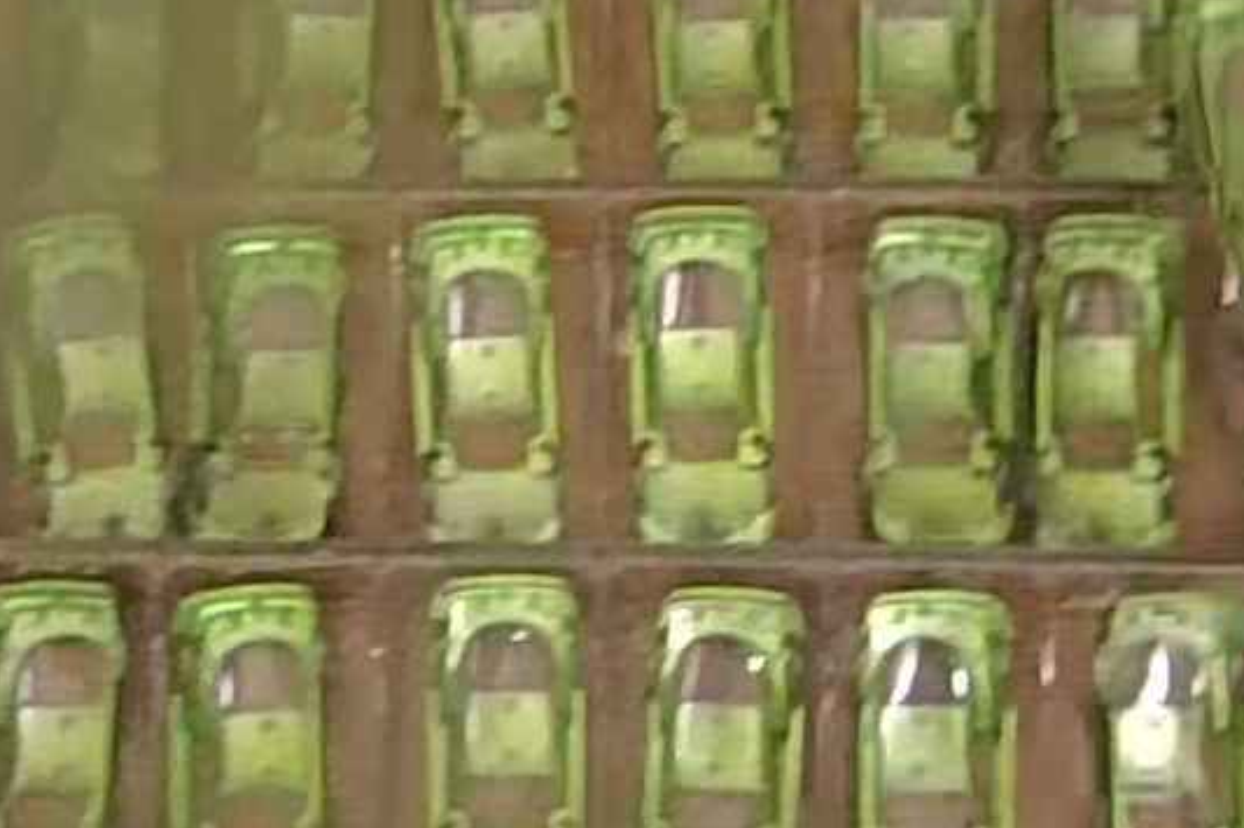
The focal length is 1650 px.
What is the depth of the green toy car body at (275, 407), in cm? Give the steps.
Edge pixels: (271, 226), (262, 549)
Physical size ≈ 12.7 cm
Size in pixels = √((271 - 262)² + (549 - 226)²) = 323 px
Depth = focal length × physical size / size in pixels = 1650 × 12.7 / 323 = 64.9 cm
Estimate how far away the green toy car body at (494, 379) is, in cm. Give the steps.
Edge pixels: (478, 214), (494, 546)
Physical size ≈ 13.1 cm
Size in pixels = √((494 - 478)² + (546 - 214)²) = 332 px
Depth = focal length × physical size / size in pixels = 1650 × 13.1 / 332 = 65.1 cm
